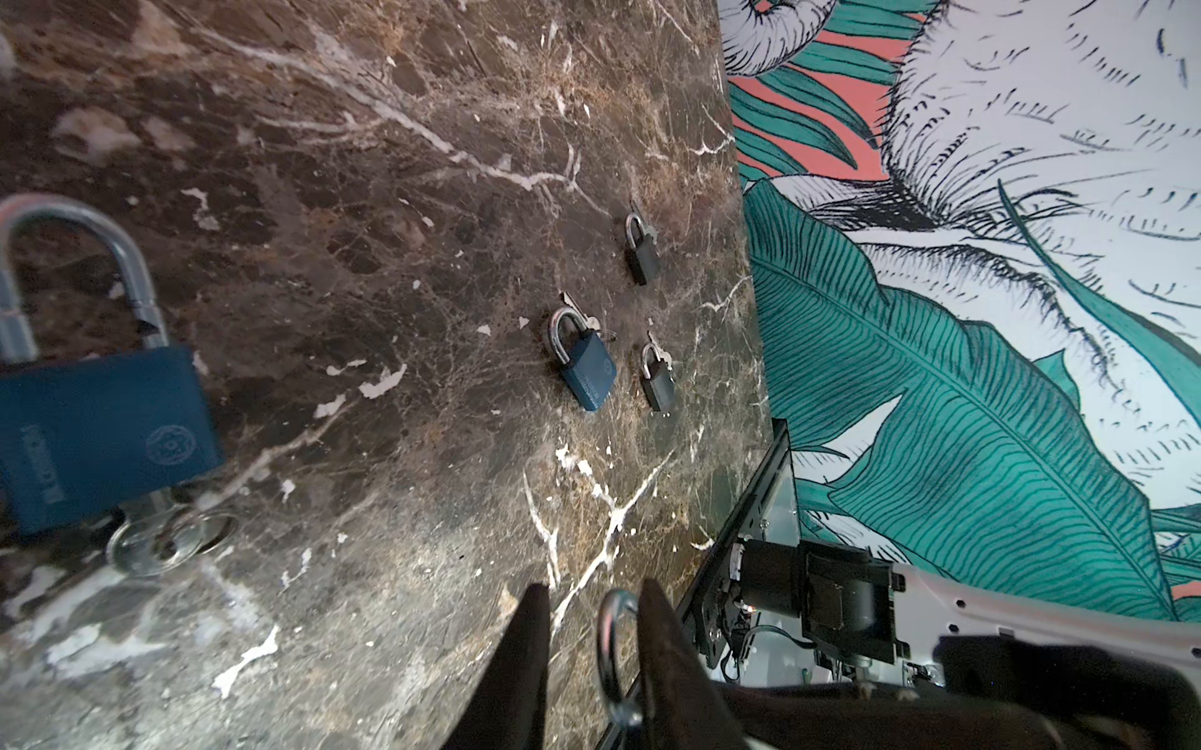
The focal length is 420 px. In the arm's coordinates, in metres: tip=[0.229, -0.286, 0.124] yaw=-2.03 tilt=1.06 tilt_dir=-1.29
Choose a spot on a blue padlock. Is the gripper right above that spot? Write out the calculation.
Blue padlock: at (97, 435)
Where the gripper would land: (348, 536)
Error right in the image ≈ -0.069 m
Error up in the image ≈ 0.035 m
Image right, in the arm's axes = (cos(yaw), sin(yaw)) = (cos(-2.03), sin(-2.03)) = (-0.443, -0.896)
Image up, in the arm's axes = (-sin(yaw), cos(yaw)) = (0.896, -0.443)
Move = error right × image right + error up × image up = -0.069 × (-0.443, -0.896) + 0.035 × (0.896, -0.443) = (0.062, 0.046) m
Target = tip + move = (0.229, -0.286) + (0.062, 0.046) = (0.291, -0.240) m
Length of the move = √(0.062² + 0.046²) = 0.077 m
Lined up (within 0.02 m)? 0.077 ≥ 0.02, so no
